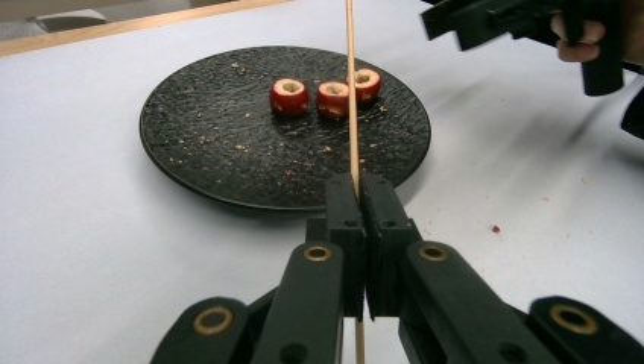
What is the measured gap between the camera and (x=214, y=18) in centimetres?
41.1

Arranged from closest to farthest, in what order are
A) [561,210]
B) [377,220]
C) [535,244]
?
[377,220], [535,244], [561,210]

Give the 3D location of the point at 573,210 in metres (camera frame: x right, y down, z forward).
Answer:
(0.174, 0.019, 0.226)

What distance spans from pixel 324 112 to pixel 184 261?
5.87 inches

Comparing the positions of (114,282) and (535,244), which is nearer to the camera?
(114,282)

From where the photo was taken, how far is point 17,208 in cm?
19.1

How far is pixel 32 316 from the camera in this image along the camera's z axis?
150mm

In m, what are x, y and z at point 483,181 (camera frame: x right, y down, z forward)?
(0.118, -0.001, 0.241)

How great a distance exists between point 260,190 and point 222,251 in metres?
0.040

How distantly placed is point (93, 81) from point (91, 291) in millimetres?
216

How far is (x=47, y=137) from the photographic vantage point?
236 millimetres

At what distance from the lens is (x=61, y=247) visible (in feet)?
0.574

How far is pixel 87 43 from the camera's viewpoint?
33.9 cm

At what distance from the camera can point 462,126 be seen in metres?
0.291

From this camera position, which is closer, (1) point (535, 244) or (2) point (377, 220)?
(2) point (377, 220)

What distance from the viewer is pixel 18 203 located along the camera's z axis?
19.3cm

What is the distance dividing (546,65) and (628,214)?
0.241 metres
